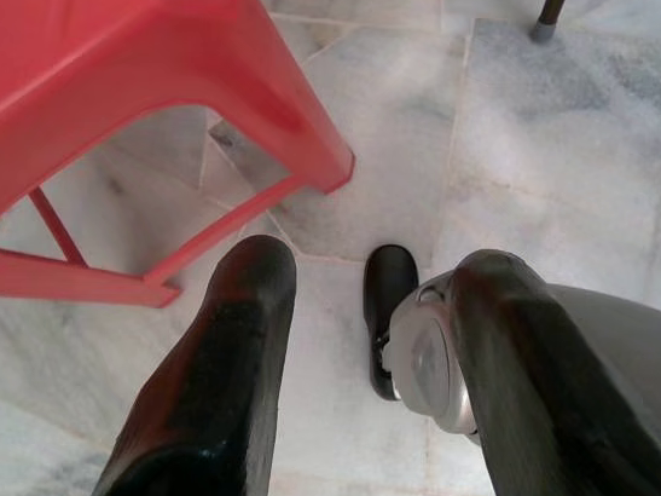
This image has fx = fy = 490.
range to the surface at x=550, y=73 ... 64.2 centimetres
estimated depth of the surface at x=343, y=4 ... 66.0 centimetres
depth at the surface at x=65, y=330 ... 67.2 centimetres
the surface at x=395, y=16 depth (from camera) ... 65.1 centimetres
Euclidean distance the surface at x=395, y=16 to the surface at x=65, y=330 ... 62.0 centimetres
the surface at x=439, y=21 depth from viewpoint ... 64.5 centimetres
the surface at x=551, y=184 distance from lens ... 63.8 centimetres
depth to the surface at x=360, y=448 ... 63.9 centimetres
